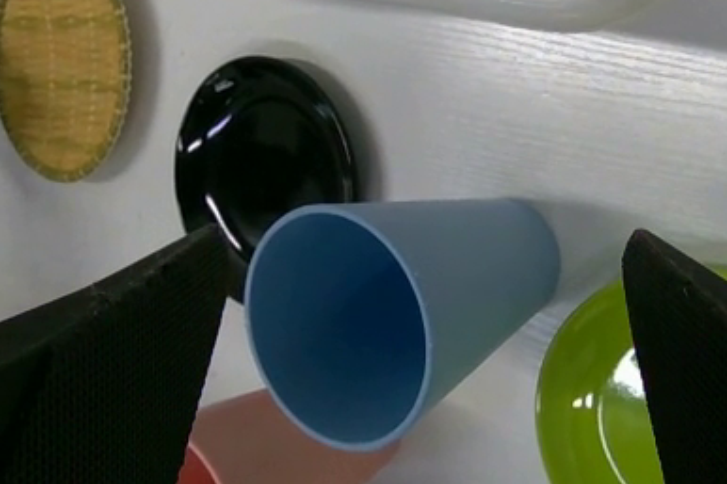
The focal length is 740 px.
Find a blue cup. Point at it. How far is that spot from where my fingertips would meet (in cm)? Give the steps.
Where the fingertips would meet: pixel (424, 242), depth ≈ 14.9 cm
Blue cup: pixel (375, 302), depth ≈ 32.8 cm
Ahead = object depth − fingertip depth = 32.8 − 14.9 = 17.9 cm
Right of the fingertips ≈ -2.9 cm
Down from the fingertips ≈ 5.0 cm
Straight-line distance = √(ahead² + right² + down²) = √(17.9² + (-2.9)² + 5.0²) = 18.8 cm
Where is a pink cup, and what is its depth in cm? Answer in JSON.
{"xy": [258, 483], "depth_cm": 31.2}
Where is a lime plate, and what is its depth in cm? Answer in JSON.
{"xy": [594, 420], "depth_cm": 33.7}
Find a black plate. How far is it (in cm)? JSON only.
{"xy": [262, 142], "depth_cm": 43.6}
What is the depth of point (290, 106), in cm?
41.8
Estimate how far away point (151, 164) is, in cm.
51.1
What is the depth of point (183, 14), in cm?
48.2
